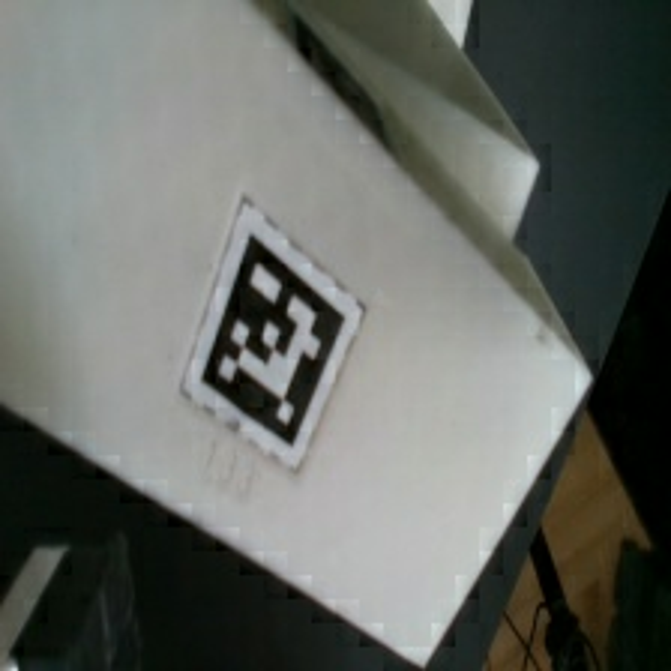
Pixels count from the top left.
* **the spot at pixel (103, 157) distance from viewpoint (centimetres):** 7.3
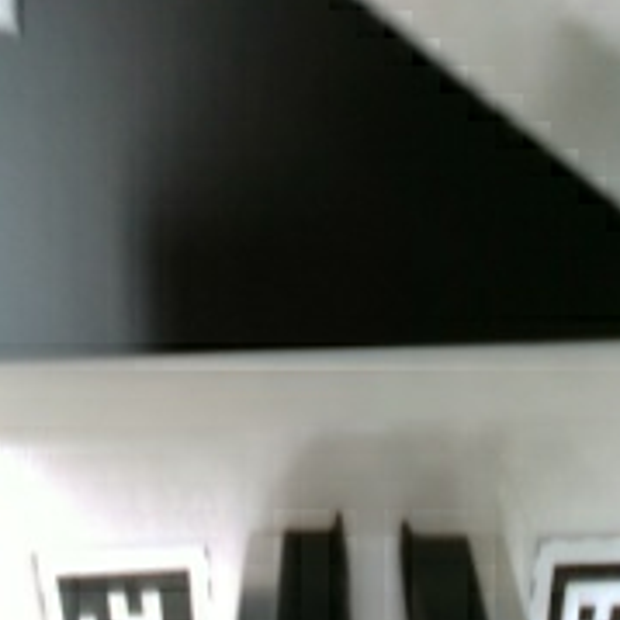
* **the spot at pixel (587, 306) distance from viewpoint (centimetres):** 10.9
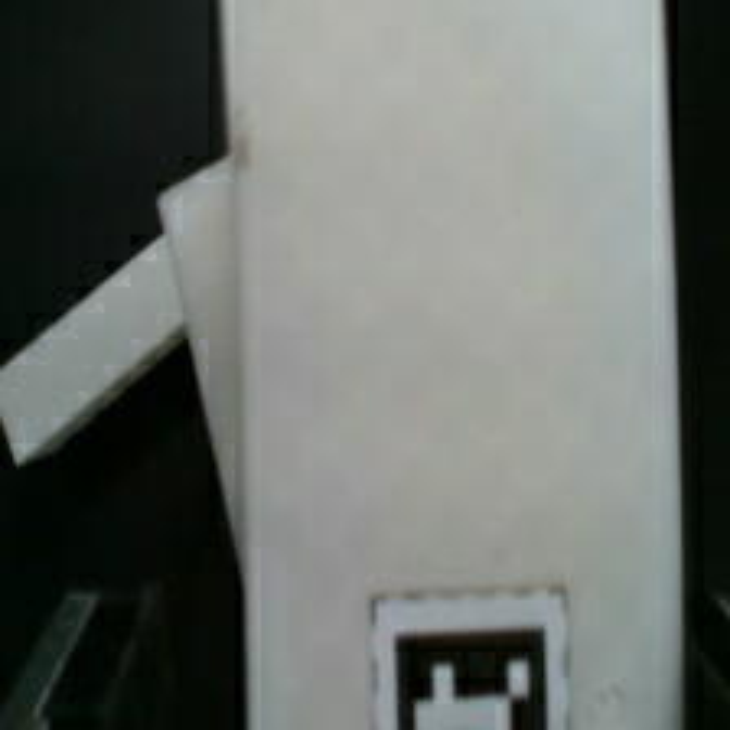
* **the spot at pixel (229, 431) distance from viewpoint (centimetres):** 9.2
